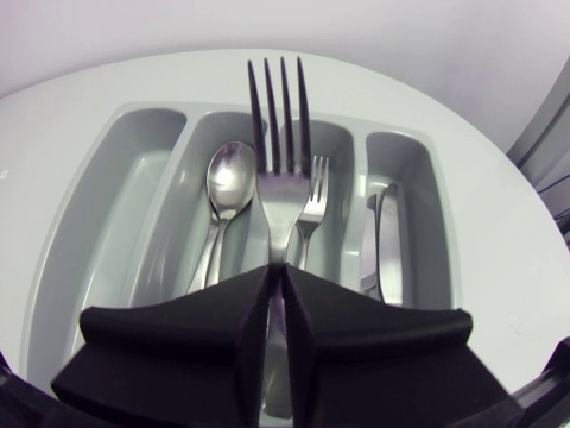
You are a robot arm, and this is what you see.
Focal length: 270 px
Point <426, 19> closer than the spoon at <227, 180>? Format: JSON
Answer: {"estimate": false}
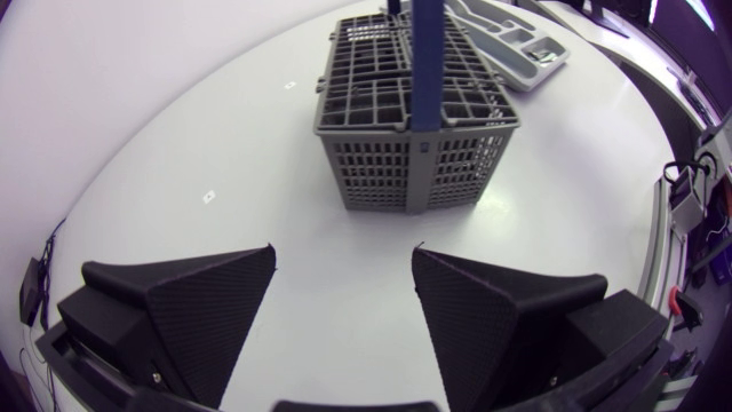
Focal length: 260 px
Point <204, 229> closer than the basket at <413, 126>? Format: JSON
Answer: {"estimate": false}
